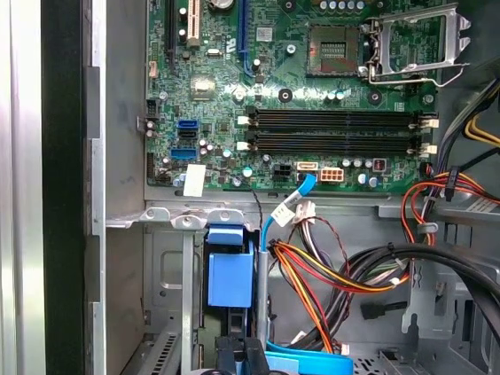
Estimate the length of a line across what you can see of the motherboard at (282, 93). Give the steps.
Actual size ≈ 24.6 cm
Edge pixels: (146, 92), (435, 96)
Size in pixels = √((435 - 146)² + (96 - 92)²) = 289 px
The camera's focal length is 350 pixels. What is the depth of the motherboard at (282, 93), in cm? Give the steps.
Depth = focal length · actual size / size in pixels = 350 · 24.6 / 289 = 29.8 cm
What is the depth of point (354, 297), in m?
0.326
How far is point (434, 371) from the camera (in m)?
0.287
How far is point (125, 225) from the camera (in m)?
0.174
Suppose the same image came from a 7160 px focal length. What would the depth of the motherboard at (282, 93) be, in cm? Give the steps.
Depth = focal length · actual size / size in pixels = 7160 · 24.6 / 289 = 609.5 cm
